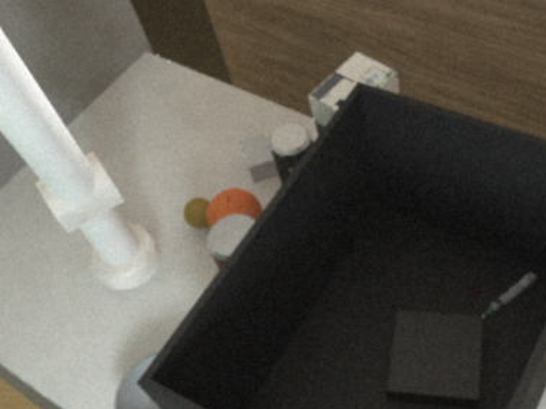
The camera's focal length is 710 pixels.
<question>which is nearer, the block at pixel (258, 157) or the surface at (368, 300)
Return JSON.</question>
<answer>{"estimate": "surface at (368, 300)"}</answer>
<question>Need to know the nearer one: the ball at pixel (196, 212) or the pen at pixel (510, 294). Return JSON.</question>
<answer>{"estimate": "pen"}</answer>
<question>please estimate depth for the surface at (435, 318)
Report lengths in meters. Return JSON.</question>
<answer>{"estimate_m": 0.810}</answer>
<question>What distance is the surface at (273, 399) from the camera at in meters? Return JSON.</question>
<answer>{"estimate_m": 0.825}</answer>
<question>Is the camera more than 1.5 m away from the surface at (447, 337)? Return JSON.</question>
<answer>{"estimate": false}</answer>
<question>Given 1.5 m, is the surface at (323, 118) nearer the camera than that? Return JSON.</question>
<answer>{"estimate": true}</answer>
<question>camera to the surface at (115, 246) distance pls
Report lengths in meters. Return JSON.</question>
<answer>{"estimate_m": 0.921}</answer>
